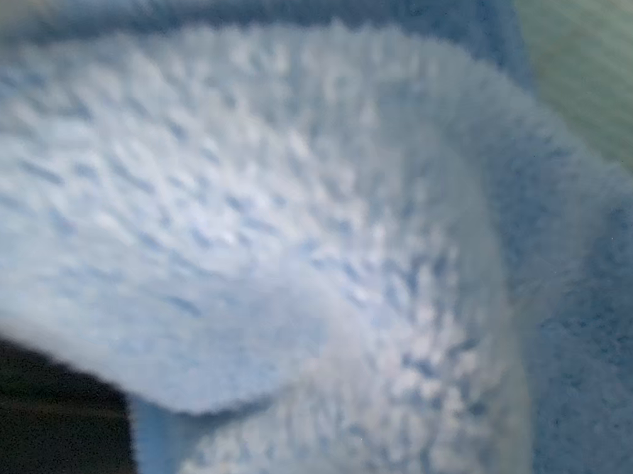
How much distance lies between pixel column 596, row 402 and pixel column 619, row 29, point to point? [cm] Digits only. 6.7
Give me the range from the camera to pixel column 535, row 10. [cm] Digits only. 7.7
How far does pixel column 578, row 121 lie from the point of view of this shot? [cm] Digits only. 7.5
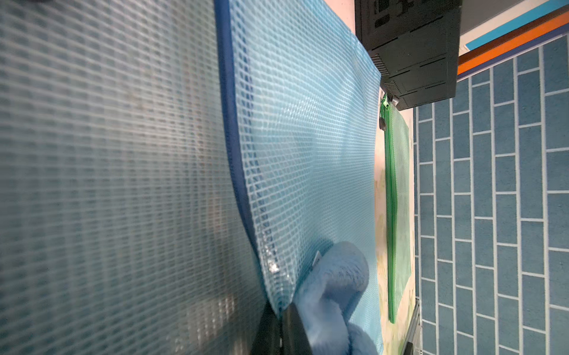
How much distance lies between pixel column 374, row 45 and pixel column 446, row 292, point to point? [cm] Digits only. 71.1
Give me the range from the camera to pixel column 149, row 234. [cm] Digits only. 6.5
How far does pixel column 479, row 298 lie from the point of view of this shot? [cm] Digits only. 55.1
